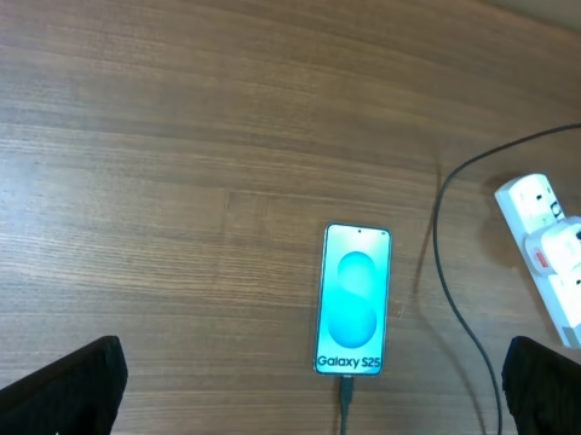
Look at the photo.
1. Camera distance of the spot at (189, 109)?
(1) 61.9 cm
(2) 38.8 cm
2
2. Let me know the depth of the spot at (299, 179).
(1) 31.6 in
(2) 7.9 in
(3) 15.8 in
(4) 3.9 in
3
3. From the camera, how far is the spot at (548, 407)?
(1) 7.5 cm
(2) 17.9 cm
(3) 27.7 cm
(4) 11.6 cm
1
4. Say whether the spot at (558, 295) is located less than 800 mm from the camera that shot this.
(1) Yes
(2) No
1
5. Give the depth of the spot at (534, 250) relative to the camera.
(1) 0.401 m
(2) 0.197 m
1
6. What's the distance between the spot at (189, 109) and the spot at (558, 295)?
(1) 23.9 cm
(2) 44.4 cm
2
